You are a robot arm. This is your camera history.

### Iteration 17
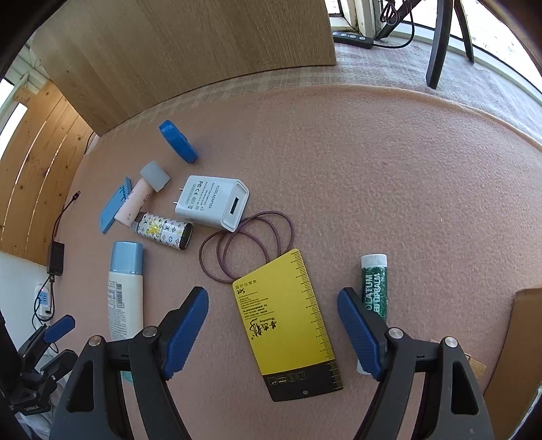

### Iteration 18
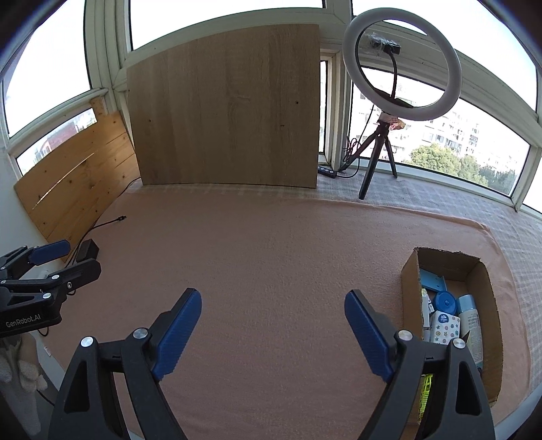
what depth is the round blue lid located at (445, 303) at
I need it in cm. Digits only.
23.4
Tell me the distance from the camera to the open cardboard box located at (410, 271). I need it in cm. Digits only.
26.6
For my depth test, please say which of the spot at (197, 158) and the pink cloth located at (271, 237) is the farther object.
spot at (197, 158)
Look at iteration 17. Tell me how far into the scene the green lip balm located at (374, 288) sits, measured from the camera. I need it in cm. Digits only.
10.1
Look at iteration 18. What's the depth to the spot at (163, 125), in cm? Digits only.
46.6
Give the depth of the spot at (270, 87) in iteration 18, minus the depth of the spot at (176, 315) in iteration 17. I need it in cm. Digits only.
29.3
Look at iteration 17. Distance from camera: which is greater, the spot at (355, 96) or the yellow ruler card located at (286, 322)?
spot at (355, 96)
